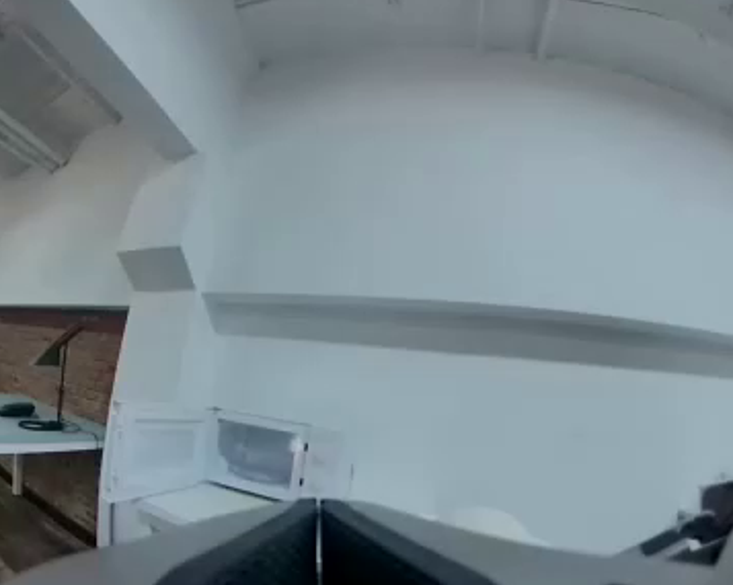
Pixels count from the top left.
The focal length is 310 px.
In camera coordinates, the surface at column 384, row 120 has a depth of 5 ft.
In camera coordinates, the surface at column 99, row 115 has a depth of 7 ft.
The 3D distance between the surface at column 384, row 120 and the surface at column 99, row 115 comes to 8 ft.
